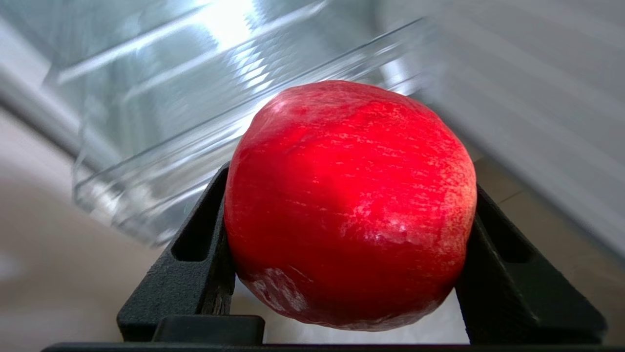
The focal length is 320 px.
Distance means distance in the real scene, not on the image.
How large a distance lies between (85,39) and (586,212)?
66.4cm

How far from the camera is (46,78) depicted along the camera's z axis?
45.0cm

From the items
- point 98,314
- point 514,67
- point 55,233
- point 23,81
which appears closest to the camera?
point 514,67

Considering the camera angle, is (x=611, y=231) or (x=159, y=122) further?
(x=159, y=122)

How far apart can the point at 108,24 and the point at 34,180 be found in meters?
0.31

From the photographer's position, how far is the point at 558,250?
3.632ft

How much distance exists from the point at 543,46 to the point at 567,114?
69mm

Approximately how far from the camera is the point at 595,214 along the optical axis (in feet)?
1.08

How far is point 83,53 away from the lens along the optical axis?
0.46 m

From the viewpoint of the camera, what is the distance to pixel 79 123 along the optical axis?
20.12 inches

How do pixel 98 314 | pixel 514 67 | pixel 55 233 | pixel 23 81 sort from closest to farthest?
pixel 514 67, pixel 23 81, pixel 55 233, pixel 98 314

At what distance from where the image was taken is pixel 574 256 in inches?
42.68

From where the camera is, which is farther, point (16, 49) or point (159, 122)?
point (159, 122)

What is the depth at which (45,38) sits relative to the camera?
0.42 m

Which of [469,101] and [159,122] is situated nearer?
[469,101]

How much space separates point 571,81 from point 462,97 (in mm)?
146

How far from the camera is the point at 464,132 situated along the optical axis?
1.484 feet

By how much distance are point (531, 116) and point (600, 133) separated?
0.07 meters

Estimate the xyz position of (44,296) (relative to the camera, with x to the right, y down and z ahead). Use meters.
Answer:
(-0.644, 0.301, 0.780)

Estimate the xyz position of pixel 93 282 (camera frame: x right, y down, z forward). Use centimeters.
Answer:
(-55.2, 28.1, 81.8)

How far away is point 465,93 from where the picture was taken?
40.7cm

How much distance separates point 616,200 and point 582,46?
15.6cm

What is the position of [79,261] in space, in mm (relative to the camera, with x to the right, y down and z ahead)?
(-532, 204, 743)
